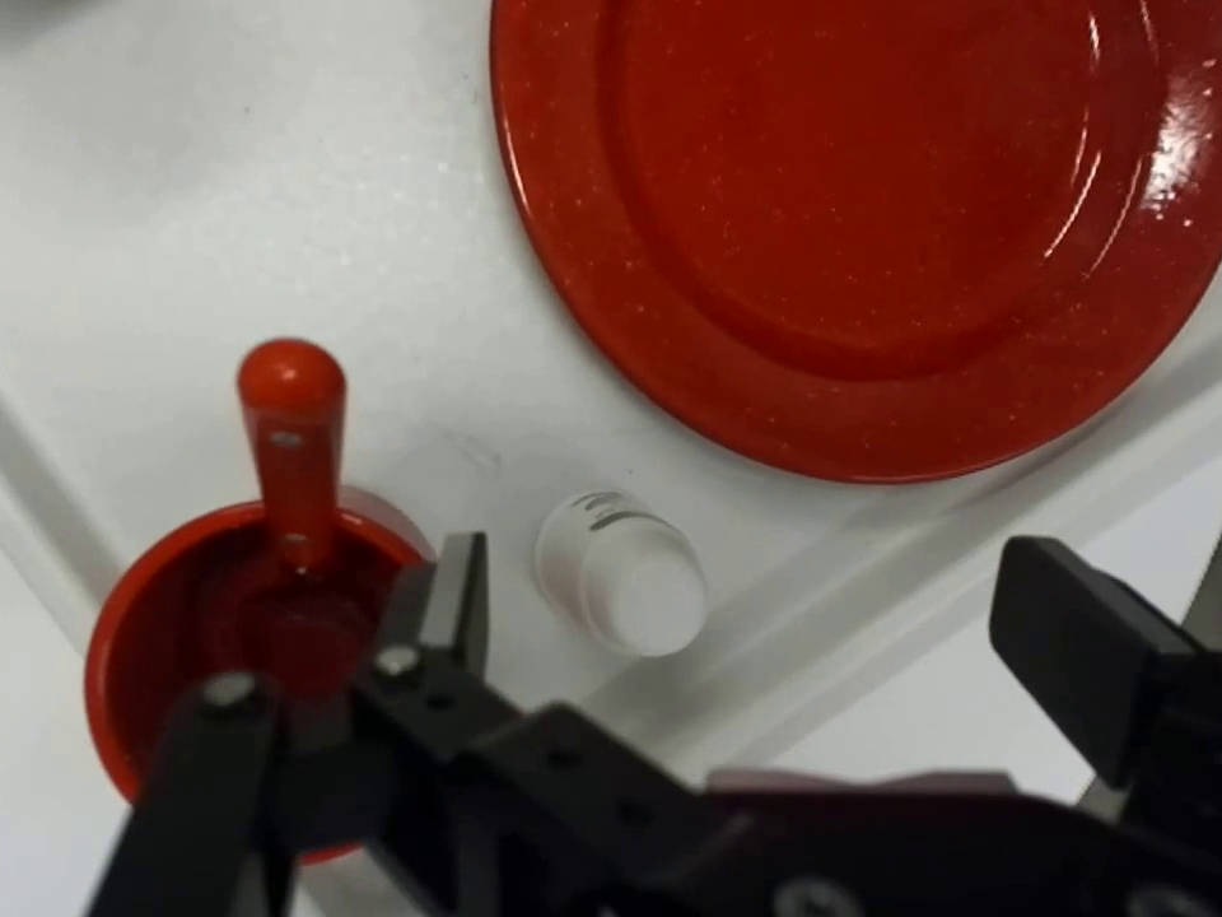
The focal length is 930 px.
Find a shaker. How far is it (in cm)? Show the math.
Position in the image: (624, 578)
Edges: (583, 630), (662, 519)
Apparent size = √((662 − 583)² + (630 − 519)²) = 136 px
Physical size ≈ 3.9 cm
Distance = focal length × physical size / apparent size = 930 × 3.9 / 136 = 26.7 cm
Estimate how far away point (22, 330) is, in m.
0.297
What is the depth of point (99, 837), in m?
0.309
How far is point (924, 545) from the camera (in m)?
0.329
